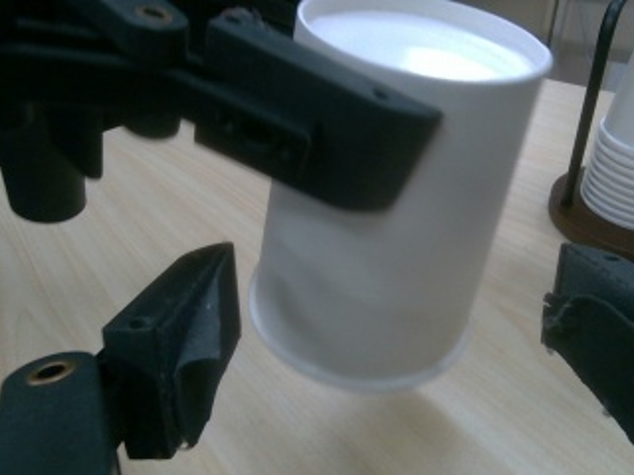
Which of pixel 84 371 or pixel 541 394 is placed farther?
pixel 541 394

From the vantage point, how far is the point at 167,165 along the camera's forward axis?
1.288 ft

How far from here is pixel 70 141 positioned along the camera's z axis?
0.375 ft

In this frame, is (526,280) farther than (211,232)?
No

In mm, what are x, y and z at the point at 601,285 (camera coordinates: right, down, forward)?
(55, 9, 79)

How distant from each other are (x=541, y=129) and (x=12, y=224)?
17.38 inches

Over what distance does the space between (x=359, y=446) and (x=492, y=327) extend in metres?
0.090

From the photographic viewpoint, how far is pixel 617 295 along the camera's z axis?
2.94 inches

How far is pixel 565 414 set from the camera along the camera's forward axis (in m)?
0.171

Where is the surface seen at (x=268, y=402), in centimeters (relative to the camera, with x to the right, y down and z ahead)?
(-2.1, 7.4, 19.5)

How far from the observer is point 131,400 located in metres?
0.068

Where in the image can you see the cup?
(381,216)

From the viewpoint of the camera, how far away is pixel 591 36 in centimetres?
131.3

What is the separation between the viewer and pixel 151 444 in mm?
70

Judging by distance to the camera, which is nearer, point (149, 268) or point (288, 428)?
point (288, 428)

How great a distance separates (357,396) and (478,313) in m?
0.078

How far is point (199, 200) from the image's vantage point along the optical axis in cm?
33.9

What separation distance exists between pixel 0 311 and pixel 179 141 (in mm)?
220
